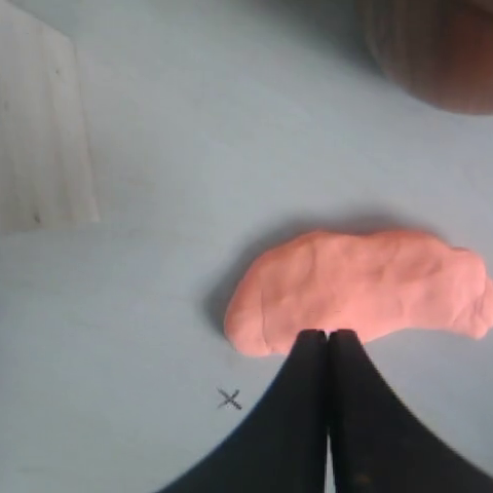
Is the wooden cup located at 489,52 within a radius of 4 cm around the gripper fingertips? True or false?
false
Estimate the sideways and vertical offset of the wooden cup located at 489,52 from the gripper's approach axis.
3.1 cm right, 7.0 cm up
